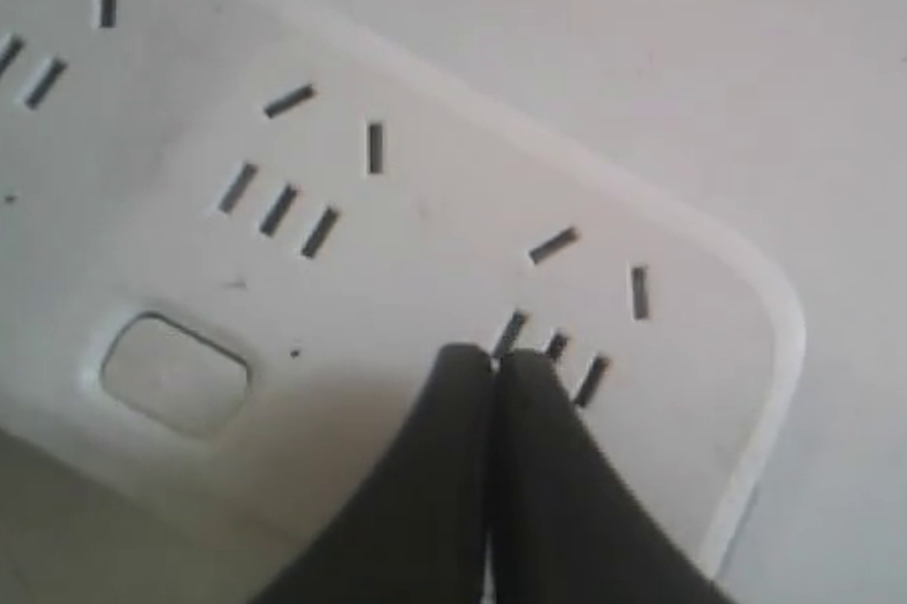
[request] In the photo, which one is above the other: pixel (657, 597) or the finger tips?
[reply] The finger tips
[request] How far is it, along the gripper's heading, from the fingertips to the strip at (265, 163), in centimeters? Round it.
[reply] 3 cm
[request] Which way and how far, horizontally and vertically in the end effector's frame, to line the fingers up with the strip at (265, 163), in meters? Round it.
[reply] Left by 0.03 m, up by 0.03 m
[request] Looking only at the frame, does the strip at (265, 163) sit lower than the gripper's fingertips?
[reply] No
